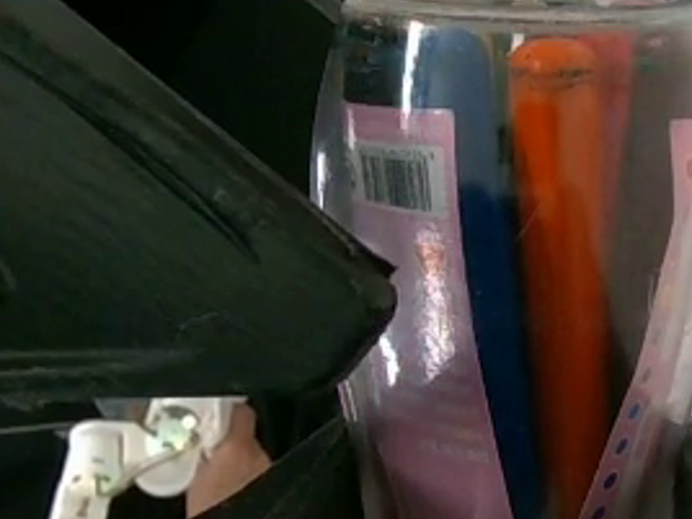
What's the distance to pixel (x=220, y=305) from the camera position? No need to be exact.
About 0.09 m.
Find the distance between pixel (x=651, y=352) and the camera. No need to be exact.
Its depth is about 0.10 m.
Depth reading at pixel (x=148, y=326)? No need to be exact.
0.09 m, roughly.
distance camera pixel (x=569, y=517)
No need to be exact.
About 0.11 m.
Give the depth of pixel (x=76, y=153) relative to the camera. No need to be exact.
0.09 m, roughly.
